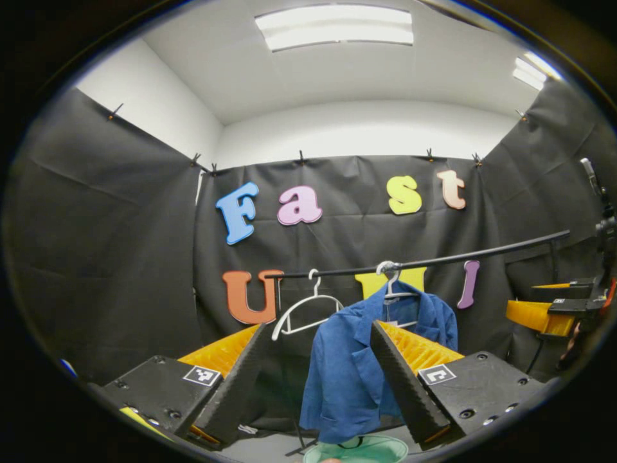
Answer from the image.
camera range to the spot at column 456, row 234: 81.3 centimetres
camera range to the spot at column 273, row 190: 103.2 centimetres
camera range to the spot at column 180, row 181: 95.2 centimetres
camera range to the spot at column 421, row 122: 145.3 centimetres
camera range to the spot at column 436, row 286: 77.2 centimetres
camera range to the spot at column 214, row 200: 105.2 centimetres
